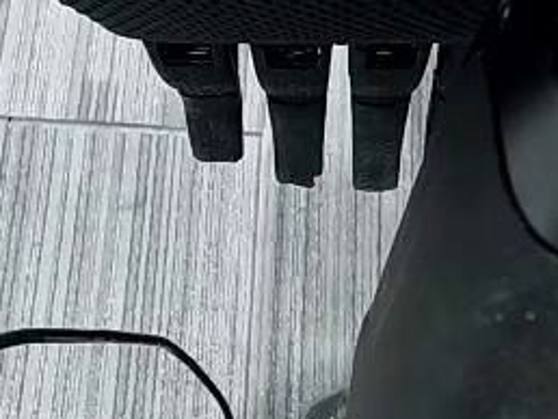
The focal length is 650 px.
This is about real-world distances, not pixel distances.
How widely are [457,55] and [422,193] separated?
0.072 ft

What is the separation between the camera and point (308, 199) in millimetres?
623

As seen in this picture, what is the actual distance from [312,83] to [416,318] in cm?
7.0

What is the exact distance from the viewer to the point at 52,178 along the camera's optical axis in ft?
2.080

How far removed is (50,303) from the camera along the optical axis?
61.1 centimetres

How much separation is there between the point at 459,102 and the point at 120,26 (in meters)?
0.047

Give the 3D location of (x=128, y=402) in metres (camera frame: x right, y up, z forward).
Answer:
(-0.125, -0.161, 0.592)

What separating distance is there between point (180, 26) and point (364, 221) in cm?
54.2

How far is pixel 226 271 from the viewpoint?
2.009ft

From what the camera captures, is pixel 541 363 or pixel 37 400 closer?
pixel 541 363

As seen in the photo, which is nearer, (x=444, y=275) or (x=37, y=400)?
(x=444, y=275)

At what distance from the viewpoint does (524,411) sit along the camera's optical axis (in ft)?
0.211

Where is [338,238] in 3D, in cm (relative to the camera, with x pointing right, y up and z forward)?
(5.6, -2.6, 61.5)

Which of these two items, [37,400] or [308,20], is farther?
[37,400]

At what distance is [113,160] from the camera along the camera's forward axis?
0.636 metres

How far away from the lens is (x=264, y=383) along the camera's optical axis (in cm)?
59.2

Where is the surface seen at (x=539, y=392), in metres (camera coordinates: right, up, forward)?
(0.025, -0.017, 0.063)

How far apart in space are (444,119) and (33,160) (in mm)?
621

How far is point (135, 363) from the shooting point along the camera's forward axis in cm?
59.9

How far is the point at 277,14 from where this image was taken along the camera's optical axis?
76 millimetres

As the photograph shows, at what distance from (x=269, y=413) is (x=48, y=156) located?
30.8 cm
